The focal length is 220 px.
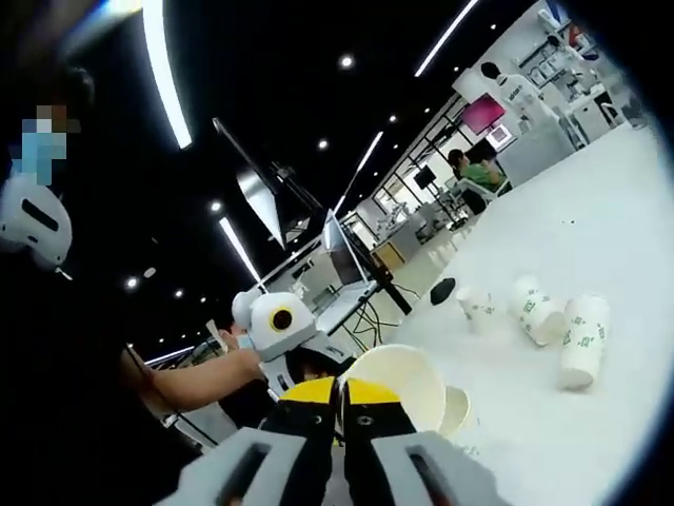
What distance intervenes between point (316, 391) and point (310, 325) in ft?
0.56

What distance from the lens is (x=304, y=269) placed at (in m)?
5.35

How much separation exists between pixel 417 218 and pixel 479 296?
5050 millimetres

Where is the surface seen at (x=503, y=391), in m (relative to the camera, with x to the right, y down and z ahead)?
(0.216, 0.155, 0.197)

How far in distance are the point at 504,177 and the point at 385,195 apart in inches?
158.26

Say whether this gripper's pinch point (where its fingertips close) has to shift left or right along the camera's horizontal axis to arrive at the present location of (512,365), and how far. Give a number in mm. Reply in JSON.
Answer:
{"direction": "right", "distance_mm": 233}

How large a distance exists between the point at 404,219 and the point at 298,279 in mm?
2919

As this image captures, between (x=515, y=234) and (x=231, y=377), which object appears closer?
(x=231, y=377)

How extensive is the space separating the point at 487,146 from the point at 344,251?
4.48 m

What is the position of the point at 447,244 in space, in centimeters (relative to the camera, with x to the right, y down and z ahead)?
(200.7, -51.5, 373.3)

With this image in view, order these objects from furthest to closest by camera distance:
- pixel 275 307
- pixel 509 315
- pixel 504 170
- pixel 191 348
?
pixel 191 348 > pixel 504 170 > pixel 509 315 > pixel 275 307

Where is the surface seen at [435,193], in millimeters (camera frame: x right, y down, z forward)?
(2296, -1853, 4660)

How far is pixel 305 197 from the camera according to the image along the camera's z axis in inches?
30.91

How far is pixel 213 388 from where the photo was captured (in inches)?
11.74

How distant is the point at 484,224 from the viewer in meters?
0.79

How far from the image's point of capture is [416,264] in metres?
4.22

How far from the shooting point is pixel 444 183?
451.8 cm

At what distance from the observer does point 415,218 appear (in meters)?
4.93

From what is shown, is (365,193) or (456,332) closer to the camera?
(456,332)

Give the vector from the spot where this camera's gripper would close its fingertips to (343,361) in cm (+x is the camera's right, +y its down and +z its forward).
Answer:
(-0.5, 4.0, 9.8)

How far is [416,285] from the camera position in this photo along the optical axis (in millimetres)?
3217

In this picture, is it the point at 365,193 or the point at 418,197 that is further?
the point at 365,193

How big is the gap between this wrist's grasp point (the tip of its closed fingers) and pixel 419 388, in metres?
0.05

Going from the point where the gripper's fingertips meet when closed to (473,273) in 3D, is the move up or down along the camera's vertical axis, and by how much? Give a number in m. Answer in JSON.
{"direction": "up", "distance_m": 0.051}

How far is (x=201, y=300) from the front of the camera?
179.93 inches

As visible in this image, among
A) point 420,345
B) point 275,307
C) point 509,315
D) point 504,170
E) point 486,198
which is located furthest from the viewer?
point 486,198

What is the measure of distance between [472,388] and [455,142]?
5654mm
